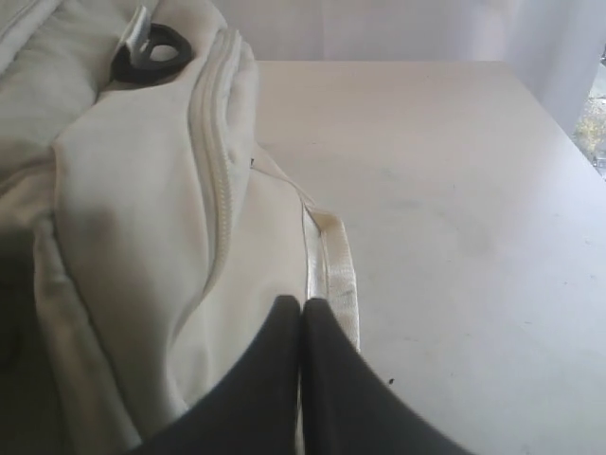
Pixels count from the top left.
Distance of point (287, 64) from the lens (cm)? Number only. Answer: 68.0
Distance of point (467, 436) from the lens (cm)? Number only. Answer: 24.5
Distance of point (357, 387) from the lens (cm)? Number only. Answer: 7.7
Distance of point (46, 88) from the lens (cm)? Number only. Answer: 15.8
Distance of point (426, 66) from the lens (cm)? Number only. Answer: 66.9
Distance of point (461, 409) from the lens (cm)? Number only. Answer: 25.7
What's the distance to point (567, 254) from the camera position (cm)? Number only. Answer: 35.3
